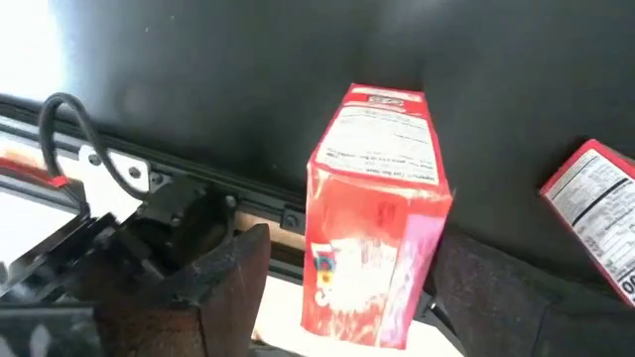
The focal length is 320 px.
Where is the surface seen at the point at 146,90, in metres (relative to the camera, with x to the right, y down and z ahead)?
(-0.112, -0.058, 0.206)

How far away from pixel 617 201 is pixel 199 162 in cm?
23.6

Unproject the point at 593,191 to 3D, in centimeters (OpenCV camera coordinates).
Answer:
(13.8, 0.5, 16.1)

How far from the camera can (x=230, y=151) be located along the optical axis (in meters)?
0.218

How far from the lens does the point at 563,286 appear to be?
6.5cm

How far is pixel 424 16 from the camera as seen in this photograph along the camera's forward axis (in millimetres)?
169

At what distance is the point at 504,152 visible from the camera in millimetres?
197

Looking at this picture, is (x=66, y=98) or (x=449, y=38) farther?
(x=66, y=98)

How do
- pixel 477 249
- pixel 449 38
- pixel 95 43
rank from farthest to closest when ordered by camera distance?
pixel 95 43 > pixel 449 38 > pixel 477 249

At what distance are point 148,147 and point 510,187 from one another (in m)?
0.246

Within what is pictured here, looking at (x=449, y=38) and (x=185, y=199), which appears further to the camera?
(x=185, y=199)

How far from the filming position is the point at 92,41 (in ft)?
0.640

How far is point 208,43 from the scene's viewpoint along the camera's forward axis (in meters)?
0.188

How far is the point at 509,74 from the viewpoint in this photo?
0.177 metres

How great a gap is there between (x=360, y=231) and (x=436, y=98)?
5.11 inches

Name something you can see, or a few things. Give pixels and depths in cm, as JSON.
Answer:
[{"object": "red cereal box", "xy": [382, 214], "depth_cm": 8.5}]

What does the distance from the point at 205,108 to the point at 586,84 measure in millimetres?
223

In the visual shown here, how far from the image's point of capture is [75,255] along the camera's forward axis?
0.431 ft
